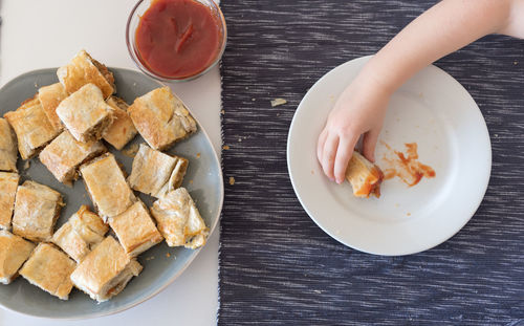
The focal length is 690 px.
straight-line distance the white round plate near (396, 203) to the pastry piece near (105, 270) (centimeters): 31
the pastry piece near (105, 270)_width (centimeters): 5
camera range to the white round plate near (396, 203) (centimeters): 73
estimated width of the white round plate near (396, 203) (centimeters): 21
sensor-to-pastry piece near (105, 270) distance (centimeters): 68
